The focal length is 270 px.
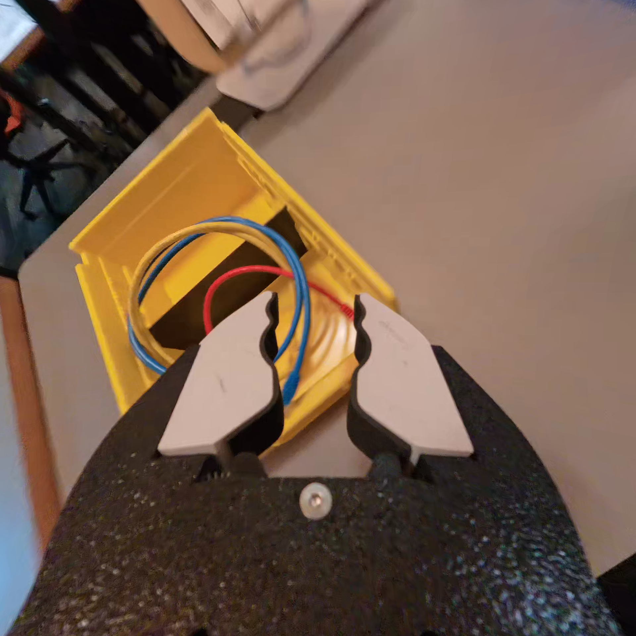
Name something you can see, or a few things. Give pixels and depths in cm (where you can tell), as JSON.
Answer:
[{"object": "blue cord", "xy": [307, 310]}, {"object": "yellow bin", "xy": [172, 192], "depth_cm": 30.7}, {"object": "blue plug", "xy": [291, 385], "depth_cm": 21.6}, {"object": "yellow cord", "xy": [161, 244]}, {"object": "grey table", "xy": [482, 206], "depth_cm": 25.9}, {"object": "red cord", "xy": [254, 269]}]

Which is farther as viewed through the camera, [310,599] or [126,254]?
[126,254]

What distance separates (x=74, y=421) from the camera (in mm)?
368

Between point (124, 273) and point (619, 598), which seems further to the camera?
point (124, 273)

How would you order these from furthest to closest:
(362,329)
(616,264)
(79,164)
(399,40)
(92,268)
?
1. (79,164)
2. (399,40)
3. (92,268)
4. (616,264)
5. (362,329)

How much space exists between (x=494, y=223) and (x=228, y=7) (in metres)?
0.346

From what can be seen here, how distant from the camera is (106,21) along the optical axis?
1.149 m

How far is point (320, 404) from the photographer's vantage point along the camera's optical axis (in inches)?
8.33

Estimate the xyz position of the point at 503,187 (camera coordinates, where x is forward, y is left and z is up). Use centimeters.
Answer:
(25.7, -17.8, 12.6)

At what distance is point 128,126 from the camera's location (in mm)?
1916

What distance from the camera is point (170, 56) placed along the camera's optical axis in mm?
1613

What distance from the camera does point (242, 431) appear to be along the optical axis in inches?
2.56

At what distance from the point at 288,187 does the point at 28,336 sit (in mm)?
543

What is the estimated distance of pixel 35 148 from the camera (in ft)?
7.516

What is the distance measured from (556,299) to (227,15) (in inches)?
16.51

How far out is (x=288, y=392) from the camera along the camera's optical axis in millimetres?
214

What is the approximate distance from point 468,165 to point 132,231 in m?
0.379

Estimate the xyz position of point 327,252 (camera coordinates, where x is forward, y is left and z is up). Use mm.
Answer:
(236, -8, 58)
